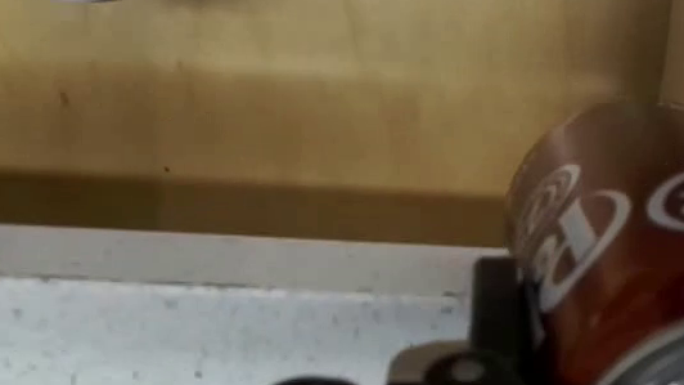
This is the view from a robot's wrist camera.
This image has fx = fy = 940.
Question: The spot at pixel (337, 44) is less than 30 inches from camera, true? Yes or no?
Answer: Yes.

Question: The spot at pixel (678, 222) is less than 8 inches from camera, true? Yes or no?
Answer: Yes.

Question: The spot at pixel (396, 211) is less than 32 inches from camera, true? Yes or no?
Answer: Yes.

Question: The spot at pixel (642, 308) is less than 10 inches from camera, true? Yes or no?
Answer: Yes.

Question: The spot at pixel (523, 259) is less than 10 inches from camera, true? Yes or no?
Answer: Yes.

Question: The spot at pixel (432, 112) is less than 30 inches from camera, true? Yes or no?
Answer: Yes.

